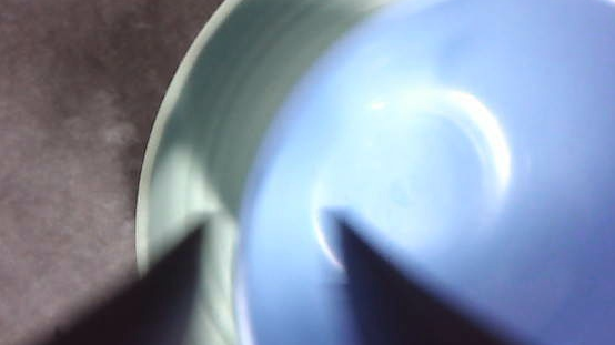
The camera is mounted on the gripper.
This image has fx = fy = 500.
Which way to the blue bowl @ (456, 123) from the tool tip, left or right? Answer: I'd say right.
What is the forward (approach-axis) distance from the jaw tips to the blue bowl? Answer: 5.2cm in the pointing direction.
by how far is the blue bowl above or below the gripper axis in the wrist cam image Answer: A correction of 0.5cm up.
